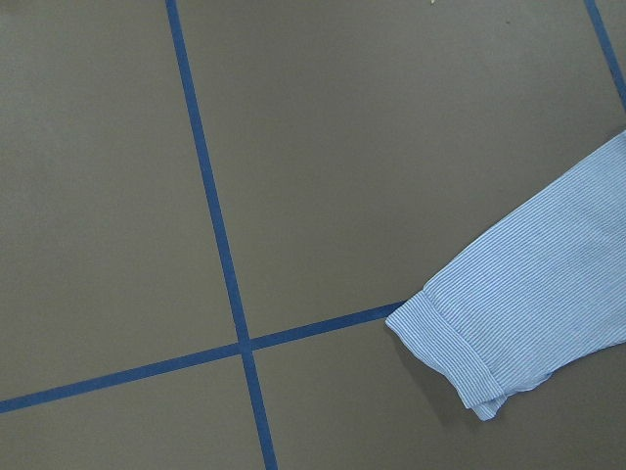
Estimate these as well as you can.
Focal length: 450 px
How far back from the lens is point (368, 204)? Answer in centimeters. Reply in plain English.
Looks like 41.7cm.

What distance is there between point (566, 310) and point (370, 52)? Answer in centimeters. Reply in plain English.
Looks like 29.8cm.

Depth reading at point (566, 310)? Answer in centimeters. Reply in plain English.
Somewhere near 39.9cm.

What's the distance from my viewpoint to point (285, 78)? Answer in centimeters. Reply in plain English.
Close to 43.5cm.

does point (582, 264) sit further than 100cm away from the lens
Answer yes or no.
No.

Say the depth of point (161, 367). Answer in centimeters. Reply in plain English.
It's about 39.7cm away.

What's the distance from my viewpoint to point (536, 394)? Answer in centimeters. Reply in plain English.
Its depth is about 39.3cm.

